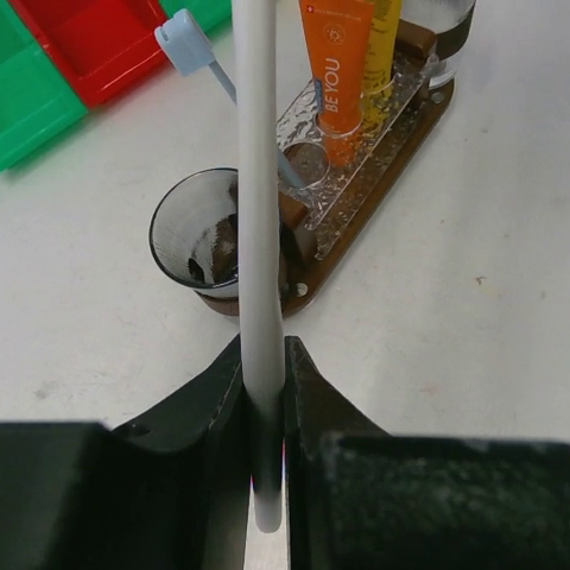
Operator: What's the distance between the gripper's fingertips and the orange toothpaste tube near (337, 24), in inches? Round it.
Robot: 8 in away.
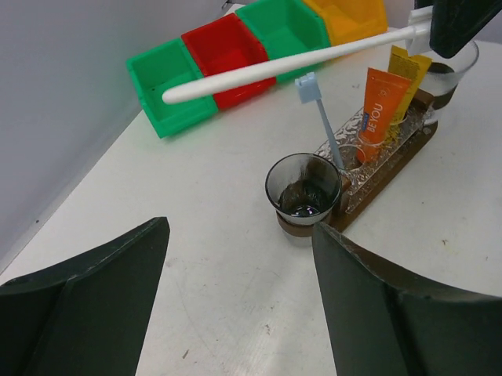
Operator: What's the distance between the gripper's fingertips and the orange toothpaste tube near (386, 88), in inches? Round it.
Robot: 11 in away.
